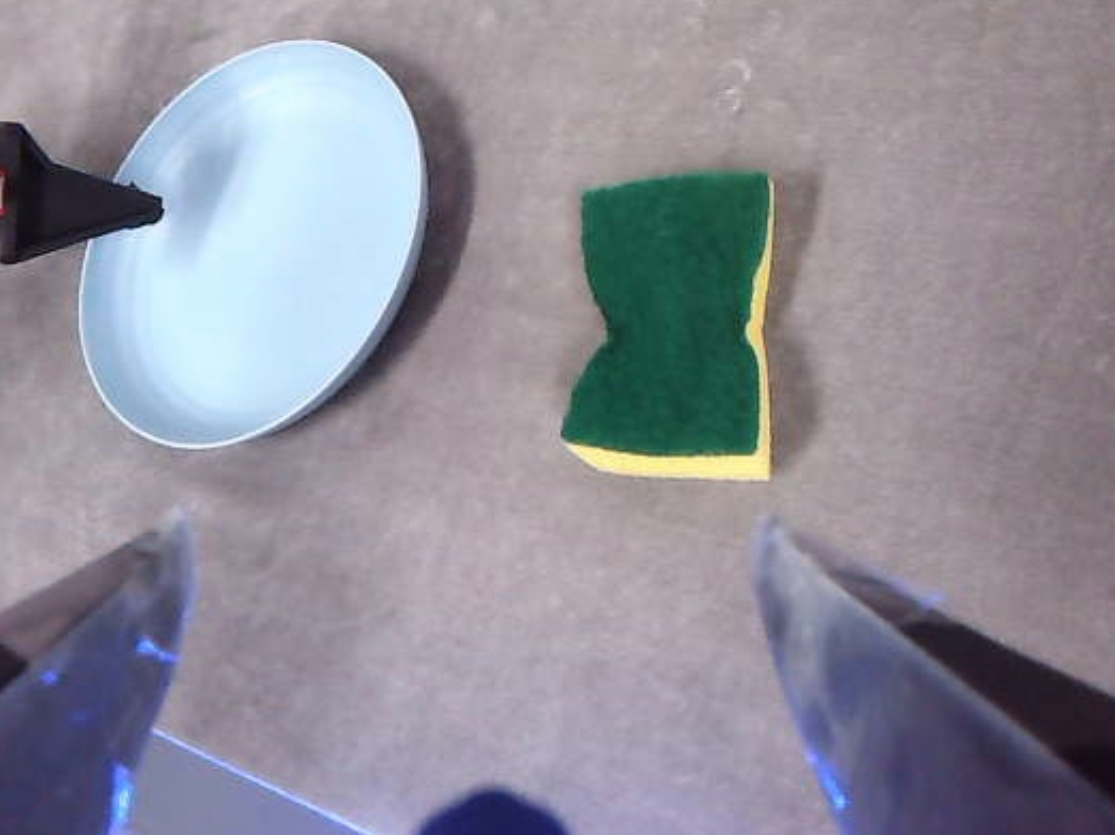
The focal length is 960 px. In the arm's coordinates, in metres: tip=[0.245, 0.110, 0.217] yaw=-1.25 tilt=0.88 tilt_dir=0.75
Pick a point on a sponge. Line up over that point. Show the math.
Sponge: pixel (670, 395)
Where the gripper would land: (765, 681)
Offset right in the image ≈ -0.013 m
Offset up in the image ≈ 0.084 m
Image right, in the arm's axes = (cos(yaw), sin(yaw)) = (cos(-1.25), sin(-1.25)) = (0.315, -0.949)
Image up, in the arm's axes = (-sin(yaw), cos(yaw)) = (0.949, 0.315)
Move = offset right · image right + offset up · image up = -0.013 · (0.315, -0.949) + 0.084 · (0.949, 0.315) = (0.076, 0.039) m
Target = tip + move = (0.245, 0.110) + (0.076, 0.039) = (0.321, 0.149) m
Length of the move = √(0.076² + 0.039²) = 0.085 m
Lined up to begin with (within 0.02 m)? 0.085 ≥ 0.02, so no
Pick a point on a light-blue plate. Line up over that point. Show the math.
Light-blue plate: pixel (231, 314)
Where the gripper would land: (765, 681)
Offset right in the image ≈ -0.231 m
Offset up in the image ≈ 0.173 m
Image right, in the arm's axes = (cos(yaw), sin(yaw)) = (cos(-1.25), sin(-1.25)) = (0.315, -0.949)
Image up, in the arm's axes = (-sin(yaw), cos(yaw)) = (0.949, 0.315)
Move = offset right · image right + offset up · image up = -0.231 · (0.315, -0.949) + 0.173 · (0.949, 0.315) = (0.091, 0.274) m
Target = tip + move = (0.245, 0.110) + (0.091, 0.274) = (0.336, 0.384) m
Length of the move = √(0.091² + 0.274²) = 0.289 m
Lined up to begin with (within 0.02 m)? 0.289 ≥ 0.02, so no
